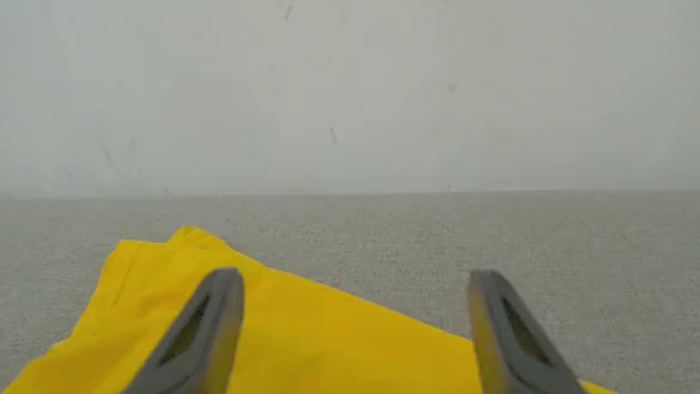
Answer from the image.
- pixel column 296, row 47 camera distance: 57.1cm.
- pixel column 240, row 70 camera distance: 59.2cm.
- pixel column 502, row 345 camera distance: 9.0cm.
- pixel column 61, row 255 camera distance: 42.8cm.
- pixel column 207, row 392 camera distance: 8.4cm.
- pixel column 101, row 33 camera distance: 59.2cm.
